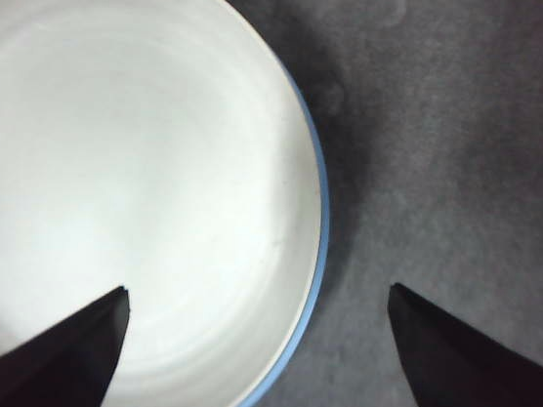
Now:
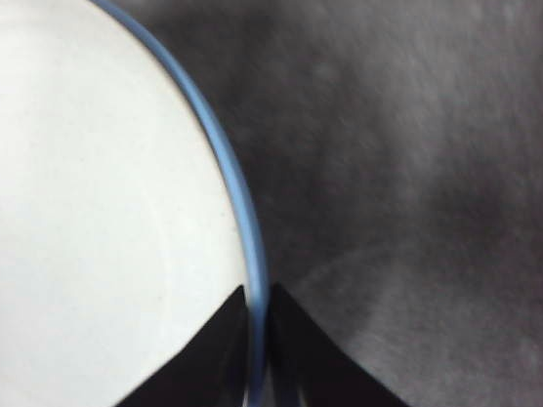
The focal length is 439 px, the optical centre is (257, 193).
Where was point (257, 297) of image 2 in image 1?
moved
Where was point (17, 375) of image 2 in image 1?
out of view
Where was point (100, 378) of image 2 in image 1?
out of view
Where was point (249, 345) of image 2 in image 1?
on the gripper
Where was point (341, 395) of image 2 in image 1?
on the gripper
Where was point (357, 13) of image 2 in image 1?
out of view
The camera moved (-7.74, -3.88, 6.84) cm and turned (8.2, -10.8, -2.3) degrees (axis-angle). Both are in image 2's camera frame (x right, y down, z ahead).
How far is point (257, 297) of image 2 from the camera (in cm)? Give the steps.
Same point in image 1: it moved, so can't triangulate
Depth by eye ≈ 10.5 cm
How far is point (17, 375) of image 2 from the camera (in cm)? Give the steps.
Same point in image 1: out of view, so can't triangulate
Depth by eye ≈ 18.3 cm
